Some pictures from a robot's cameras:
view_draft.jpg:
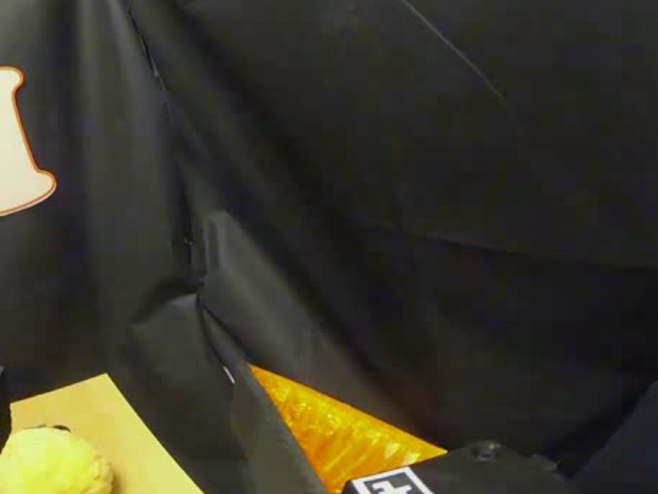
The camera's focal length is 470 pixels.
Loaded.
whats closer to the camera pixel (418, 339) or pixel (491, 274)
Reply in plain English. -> Between pixel (418, 339) and pixel (491, 274), the one more in the foreground is pixel (491, 274).
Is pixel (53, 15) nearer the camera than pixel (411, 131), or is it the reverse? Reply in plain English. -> Between pixel (53, 15) and pixel (411, 131), the lens is nearest to pixel (411, 131).
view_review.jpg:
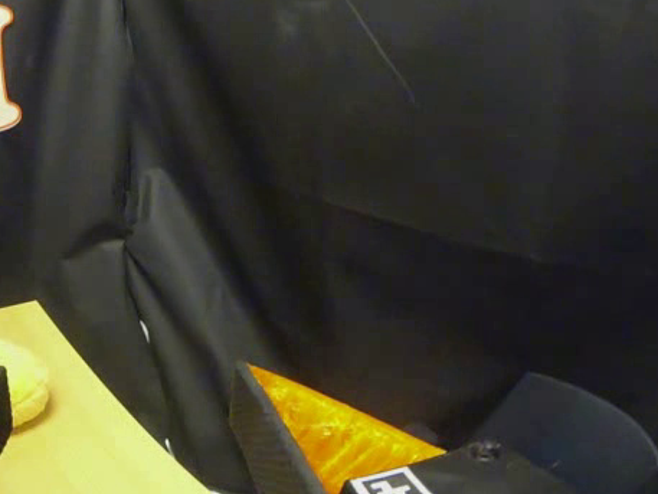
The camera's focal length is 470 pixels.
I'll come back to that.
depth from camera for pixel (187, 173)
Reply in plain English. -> The estimated depth of pixel (187, 173) from the camera is 32.1 inches.
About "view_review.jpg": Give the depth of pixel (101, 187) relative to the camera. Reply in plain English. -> The z-distance from the camera to pixel (101, 187) is 34.1 inches.
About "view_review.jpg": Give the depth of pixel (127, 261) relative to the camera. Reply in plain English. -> Pixel (127, 261) has a depth from the camera of 36.6 inches.
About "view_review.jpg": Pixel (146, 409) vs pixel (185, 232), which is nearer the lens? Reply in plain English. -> For pixel (146, 409) versus pixel (185, 232), closer to the camera is pixel (185, 232).
